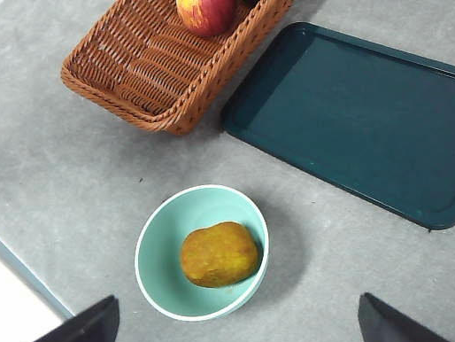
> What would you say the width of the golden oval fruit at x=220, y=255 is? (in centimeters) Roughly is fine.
The golden oval fruit at x=220, y=255: about 7 cm.
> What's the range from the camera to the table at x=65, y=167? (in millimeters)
Around 493 mm.
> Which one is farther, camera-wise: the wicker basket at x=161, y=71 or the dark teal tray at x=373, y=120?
The wicker basket, it's more distant.
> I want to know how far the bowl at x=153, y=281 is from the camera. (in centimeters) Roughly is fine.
Close to 37 cm.
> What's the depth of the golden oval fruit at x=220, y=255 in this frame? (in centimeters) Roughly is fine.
It's 34 cm away.
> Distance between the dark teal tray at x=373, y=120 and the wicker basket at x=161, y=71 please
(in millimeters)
Around 265 mm, point to point.
